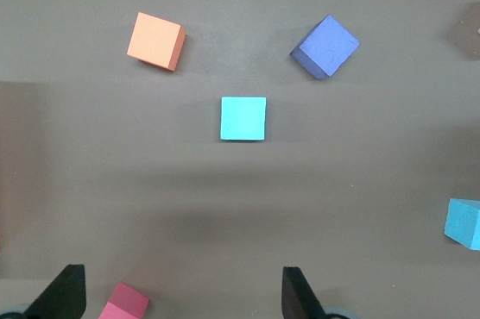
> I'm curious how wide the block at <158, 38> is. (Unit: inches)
roughly 2.8 inches
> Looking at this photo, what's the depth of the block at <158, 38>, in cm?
roughly 45.0 centimeters
